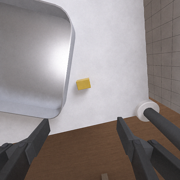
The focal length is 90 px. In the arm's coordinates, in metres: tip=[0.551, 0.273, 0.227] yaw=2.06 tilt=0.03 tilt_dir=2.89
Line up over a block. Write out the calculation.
Block: pixel (83, 84)
Going straight down, the gripper lands at: (85, 86)
Gap right in the image ≈ -0.007 m
Gap up in the image ≈ 0.007 m
Image right, in the arm's axes = (cos(yaw), sin(yaw)) = (cos(2.06), sin(2.06)) = (-0.470, 0.883)
Image up, in the arm's axes = (-sin(yaw), cos(yaw)) = (-0.883, -0.470)
Move = gap right × image right + gap up × image up = -0.007 × (-0.470, 0.883) + 0.007 × (-0.883, -0.470) = (-0.003, -0.009) m
New position = tip + move = (0.551, 0.273) + (-0.003, -0.009) = (0.548, 0.264) m
Length of the move = √((-0.003)² + (-0.009)²) = 0.009 m
Lined up already (within 0.02 m)? 0.009 < 0.02, so yes
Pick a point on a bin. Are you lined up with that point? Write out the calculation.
Bin: pixel (34, 58)
Going straight down, the gripper lands at: (85, 86)
Gap right in the image ≈ -0.166 m
Gap up in the image ≈ 0.094 m
Image right, in the arm's axes = (cos(yaw), sin(yaw)) = (cos(2.06), sin(2.06)) = (-0.470, 0.883)
Image up, in the arm's axes = (-sin(yaw), cos(yaw)) = (-0.883, -0.470)
Move = gap right × image right + gap up × image up = -0.166 × (-0.470, 0.883) + 0.094 × (-0.883, -0.470) = (-0.005, -0.191) m
New position = tip + move = (0.551, 0.273) + (-0.005, -0.191) = (0.546, 0.082) m
Length of the move = √((-0.005)² + (-0.191)²) = 0.191 m
Lined up (within 0.02 m)? 0.191 ≥ 0.02, so no
